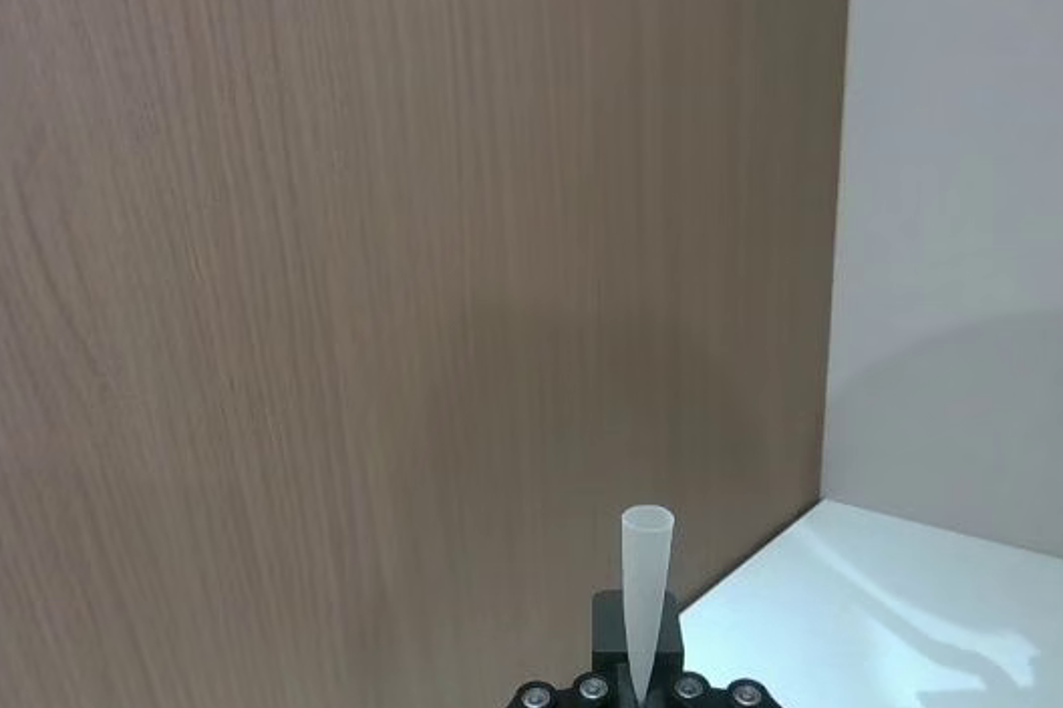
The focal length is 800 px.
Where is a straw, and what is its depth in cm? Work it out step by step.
Location: (647, 580)
Edges: (647, 505), (647, 690)
Apparent span = 690 - 505 = 185 px
Physical span ≈ 3.7 cm
Distance from the camera = focal length · physical span / apparent span = 800 · 3.7 / 185 = 16.0 cm
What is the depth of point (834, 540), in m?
0.785
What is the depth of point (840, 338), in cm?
79.7
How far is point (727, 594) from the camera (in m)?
0.704
